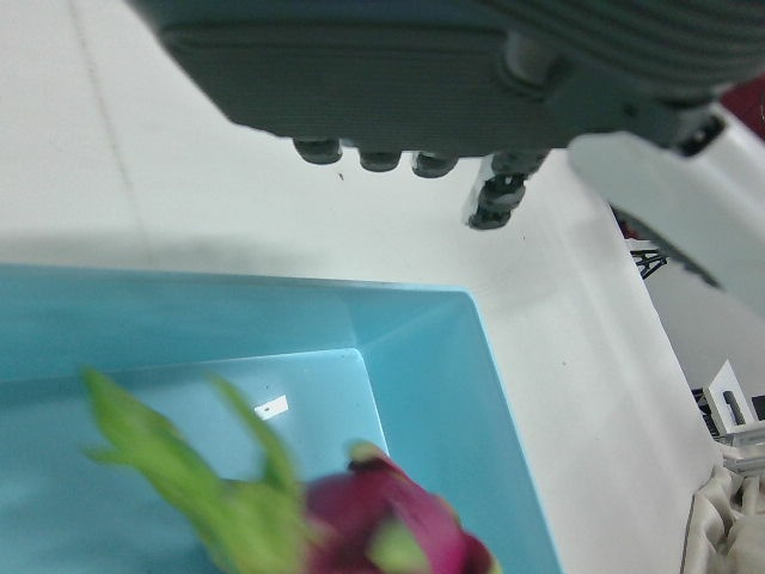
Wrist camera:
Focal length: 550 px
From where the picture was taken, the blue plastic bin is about 0.37 metres away.
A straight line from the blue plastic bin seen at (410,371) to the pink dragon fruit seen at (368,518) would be 0.17 metres long.
